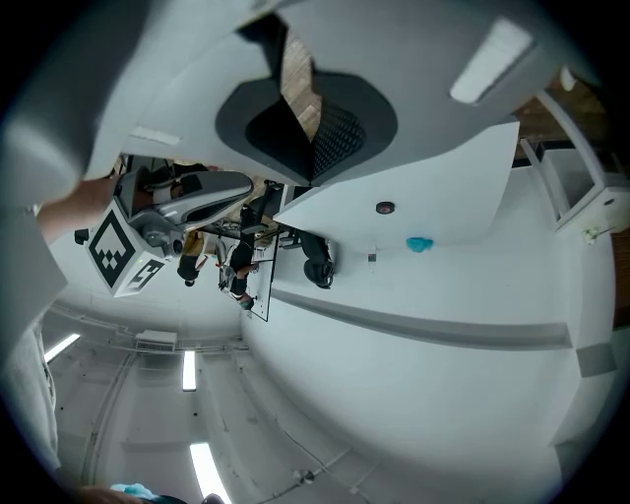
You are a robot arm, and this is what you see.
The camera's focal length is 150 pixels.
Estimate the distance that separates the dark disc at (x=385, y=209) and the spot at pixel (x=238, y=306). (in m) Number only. 4.64
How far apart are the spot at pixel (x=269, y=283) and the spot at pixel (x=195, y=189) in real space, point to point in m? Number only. 2.03
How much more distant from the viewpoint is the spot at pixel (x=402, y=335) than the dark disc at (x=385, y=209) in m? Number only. 0.51
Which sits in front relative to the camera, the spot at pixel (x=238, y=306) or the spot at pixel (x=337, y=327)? spot at pixel (x=337, y=327)
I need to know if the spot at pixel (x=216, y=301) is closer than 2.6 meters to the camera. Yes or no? No.
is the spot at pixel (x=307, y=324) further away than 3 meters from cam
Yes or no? No.
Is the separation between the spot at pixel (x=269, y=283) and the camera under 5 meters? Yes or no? Yes.
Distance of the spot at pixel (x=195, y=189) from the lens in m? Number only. 0.11
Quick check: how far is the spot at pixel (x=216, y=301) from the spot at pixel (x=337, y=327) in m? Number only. 3.71
